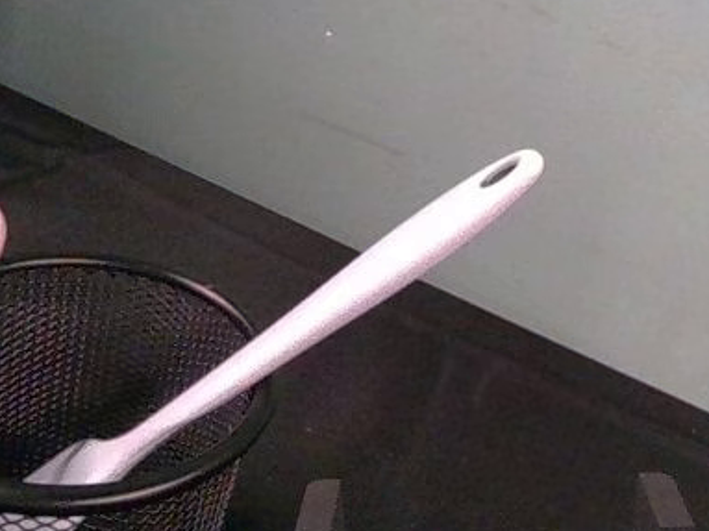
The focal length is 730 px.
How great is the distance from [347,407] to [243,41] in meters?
0.526

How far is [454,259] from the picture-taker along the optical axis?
2.548 ft

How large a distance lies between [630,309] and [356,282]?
605mm

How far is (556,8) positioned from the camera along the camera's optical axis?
63.0cm

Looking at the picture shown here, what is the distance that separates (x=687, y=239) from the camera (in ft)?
2.178

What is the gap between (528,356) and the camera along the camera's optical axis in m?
0.413

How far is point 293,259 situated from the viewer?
17.12 inches

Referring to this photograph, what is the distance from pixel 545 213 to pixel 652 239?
0.107 meters

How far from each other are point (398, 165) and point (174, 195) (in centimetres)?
34.2

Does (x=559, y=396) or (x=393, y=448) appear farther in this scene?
(x=559, y=396)

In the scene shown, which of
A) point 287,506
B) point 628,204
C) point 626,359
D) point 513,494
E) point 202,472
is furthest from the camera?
point 626,359

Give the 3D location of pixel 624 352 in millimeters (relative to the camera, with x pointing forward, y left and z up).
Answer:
(739, -282, -91)

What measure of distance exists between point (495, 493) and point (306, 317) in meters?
0.187

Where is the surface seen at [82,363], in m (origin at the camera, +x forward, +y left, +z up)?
(0.243, 0.085, -0.031)

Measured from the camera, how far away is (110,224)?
1.386 ft

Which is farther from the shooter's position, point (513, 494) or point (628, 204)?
point (628, 204)

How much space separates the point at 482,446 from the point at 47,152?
0.313 m

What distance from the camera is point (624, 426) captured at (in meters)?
0.381

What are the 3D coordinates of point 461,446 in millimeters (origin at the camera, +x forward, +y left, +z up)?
(348, -52, -87)

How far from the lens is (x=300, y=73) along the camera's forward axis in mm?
758

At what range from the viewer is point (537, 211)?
0.714m

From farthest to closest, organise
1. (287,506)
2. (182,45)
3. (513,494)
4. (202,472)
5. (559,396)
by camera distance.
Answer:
(182,45)
(559,396)
(513,494)
(287,506)
(202,472)
